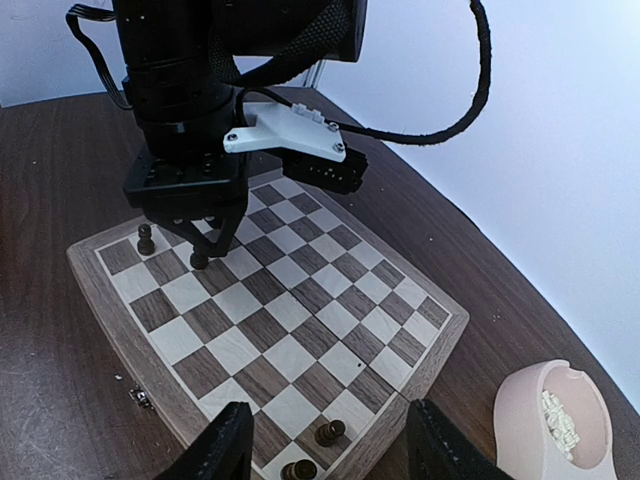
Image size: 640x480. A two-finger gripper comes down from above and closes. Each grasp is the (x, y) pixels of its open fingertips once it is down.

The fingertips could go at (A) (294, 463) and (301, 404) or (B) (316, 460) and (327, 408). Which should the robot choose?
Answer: B

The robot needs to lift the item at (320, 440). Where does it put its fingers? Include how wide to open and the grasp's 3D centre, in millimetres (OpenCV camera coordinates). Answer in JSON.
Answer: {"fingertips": [[309, 414], [341, 455]], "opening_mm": 36, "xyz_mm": [0, 132, 200]}

